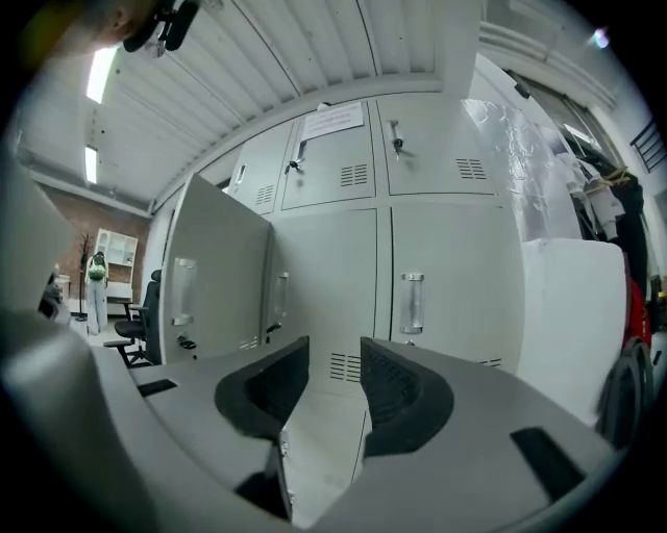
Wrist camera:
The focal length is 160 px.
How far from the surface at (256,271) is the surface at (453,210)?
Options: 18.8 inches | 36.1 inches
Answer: 18.8 inches
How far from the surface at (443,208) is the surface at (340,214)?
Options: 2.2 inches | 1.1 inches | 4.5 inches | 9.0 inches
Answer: 9.0 inches
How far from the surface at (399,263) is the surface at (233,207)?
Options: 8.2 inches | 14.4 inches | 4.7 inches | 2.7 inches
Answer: 14.4 inches
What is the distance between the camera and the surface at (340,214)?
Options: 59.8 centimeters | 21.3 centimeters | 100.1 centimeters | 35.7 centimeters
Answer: 35.7 centimeters
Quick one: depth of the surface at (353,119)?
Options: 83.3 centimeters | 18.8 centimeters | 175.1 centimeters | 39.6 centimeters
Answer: 39.6 centimeters
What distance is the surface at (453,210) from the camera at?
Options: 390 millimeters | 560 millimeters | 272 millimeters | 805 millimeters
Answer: 272 millimeters
